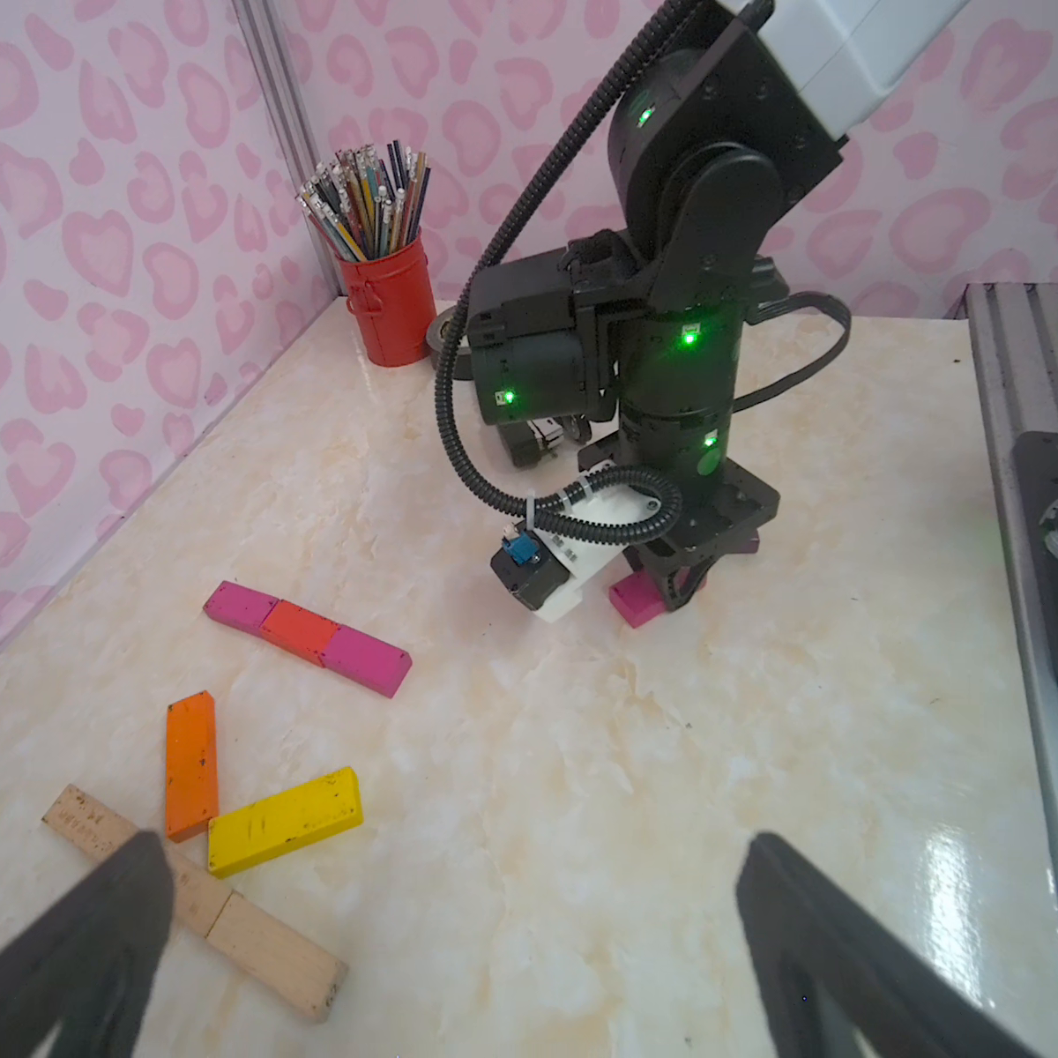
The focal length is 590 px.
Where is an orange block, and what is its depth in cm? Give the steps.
Pixel: (192, 747)
Endpoints: (191, 696), (191, 836)
Span in the image = 836 − 696 = 140 px
True span ≈ 8.8 cm
Distance = focal length × true span ÷ span in the image = 590 × 8.8 ÷ 140 = 37.1 cm
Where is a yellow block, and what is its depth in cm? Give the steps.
Pixel: (298, 817)
Endpoints: (208, 851), (359, 793)
Span in the image = √((359 − 208)² + (851 − 793)²) = 162 px
True span ≈ 9.3 cm
Distance = focal length × true span ÷ span in the image = 590 × 9.3 ÷ 162 = 33.9 cm
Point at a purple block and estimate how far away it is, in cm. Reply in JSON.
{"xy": [362, 659], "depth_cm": 41.5}
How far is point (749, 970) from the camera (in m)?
0.276
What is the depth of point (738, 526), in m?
0.308
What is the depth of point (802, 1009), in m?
0.080
